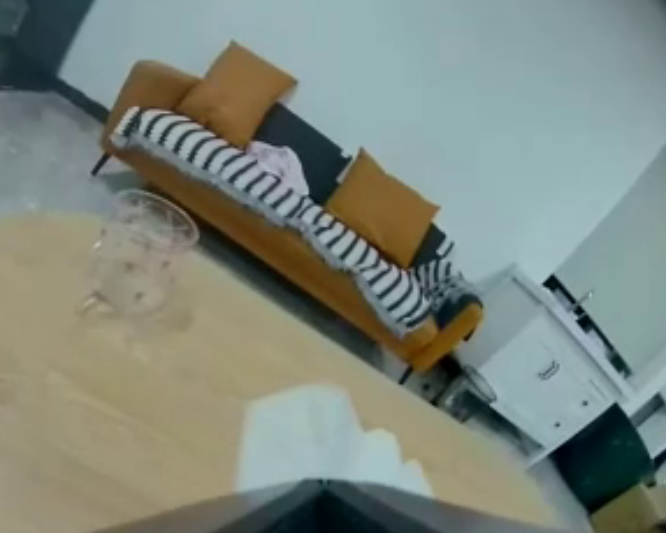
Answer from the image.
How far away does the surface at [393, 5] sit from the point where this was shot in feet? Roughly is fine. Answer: 5 feet
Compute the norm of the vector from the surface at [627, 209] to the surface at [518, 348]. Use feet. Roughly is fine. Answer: 4 feet
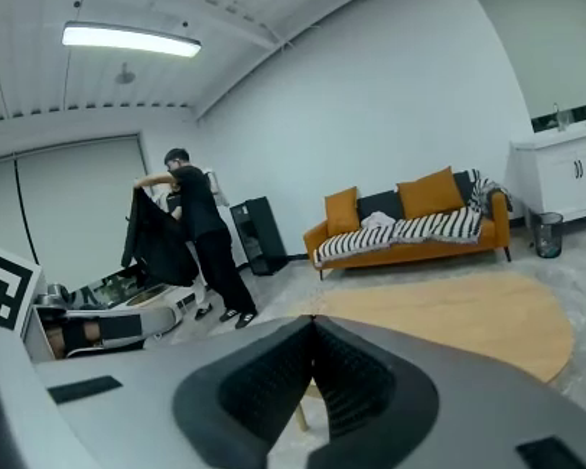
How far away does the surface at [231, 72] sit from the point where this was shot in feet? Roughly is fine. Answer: 8 feet
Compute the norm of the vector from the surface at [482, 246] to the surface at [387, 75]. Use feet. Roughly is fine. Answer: 6 feet
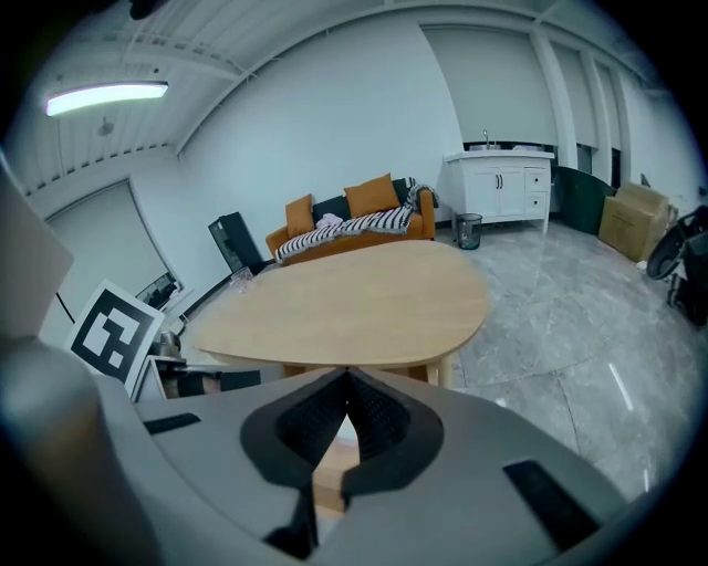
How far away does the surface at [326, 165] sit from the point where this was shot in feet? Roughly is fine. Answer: 6 feet
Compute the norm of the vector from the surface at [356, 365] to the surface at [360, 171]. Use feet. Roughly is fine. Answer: 7 feet
